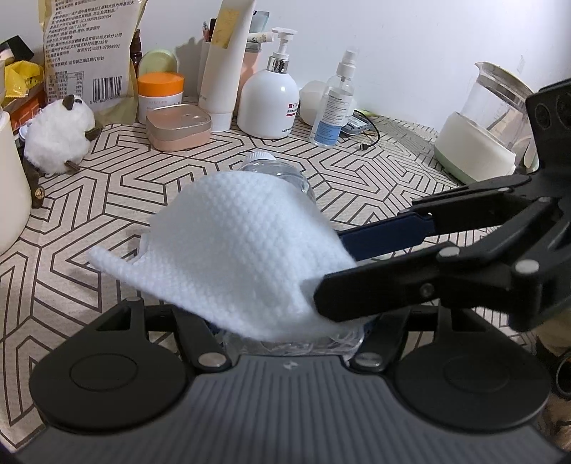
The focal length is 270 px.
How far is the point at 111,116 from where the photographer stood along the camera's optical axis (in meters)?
0.263

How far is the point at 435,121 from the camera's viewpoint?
641 millimetres

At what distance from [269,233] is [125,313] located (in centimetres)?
6.2

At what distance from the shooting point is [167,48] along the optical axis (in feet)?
1.087

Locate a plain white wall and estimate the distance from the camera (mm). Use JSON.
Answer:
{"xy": [410, 54], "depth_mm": 474}

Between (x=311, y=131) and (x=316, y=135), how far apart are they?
0.035 ft

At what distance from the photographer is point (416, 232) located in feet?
0.433

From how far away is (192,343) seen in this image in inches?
2.69

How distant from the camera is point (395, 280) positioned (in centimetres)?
7.8

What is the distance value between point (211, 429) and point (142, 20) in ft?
1.590

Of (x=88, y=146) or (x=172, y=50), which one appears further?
(x=172, y=50)

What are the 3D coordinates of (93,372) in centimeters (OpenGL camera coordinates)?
(-5.0, -3.8, -4.6)

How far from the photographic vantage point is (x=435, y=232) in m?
0.134

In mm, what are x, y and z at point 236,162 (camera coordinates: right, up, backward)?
(-54, 63, -271)

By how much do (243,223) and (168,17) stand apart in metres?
0.417

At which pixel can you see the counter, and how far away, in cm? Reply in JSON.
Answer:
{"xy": [375, 178], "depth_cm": 32.1}

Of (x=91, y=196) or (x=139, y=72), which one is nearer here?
(x=91, y=196)

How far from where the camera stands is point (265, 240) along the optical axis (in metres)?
0.100

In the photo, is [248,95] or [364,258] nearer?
[364,258]
